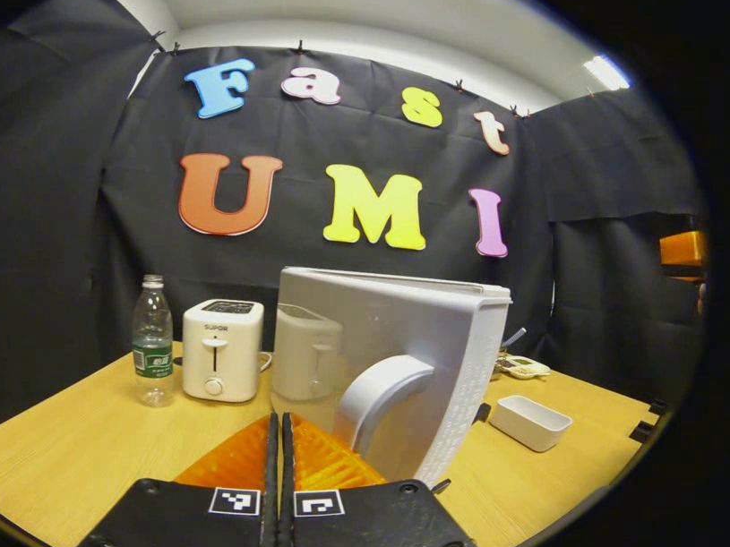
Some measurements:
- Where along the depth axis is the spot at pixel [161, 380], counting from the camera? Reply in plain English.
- In this image, the depth of the spot at pixel [161, 380] is roughly 11.4 inches.
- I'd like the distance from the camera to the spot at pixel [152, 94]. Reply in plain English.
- In camera coordinates, the spot at pixel [152, 94] has a depth of 22.7 inches.
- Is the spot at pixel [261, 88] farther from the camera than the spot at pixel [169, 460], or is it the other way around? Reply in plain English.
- Between the spot at pixel [169, 460] and the spot at pixel [261, 88], the one that lies farther from the camera is the spot at pixel [261, 88].
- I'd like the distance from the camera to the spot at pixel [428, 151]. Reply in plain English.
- Looking through the camera, the spot at pixel [428, 151] is about 37.2 inches away.
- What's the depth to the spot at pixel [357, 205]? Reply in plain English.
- Relative to the camera, the spot at pixel [357, 205] sits at a depth of 33.4 inches.
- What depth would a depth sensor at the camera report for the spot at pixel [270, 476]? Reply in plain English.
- From the look of it, the spot at pixel [270, 476] is 2.7 inches from the camera.
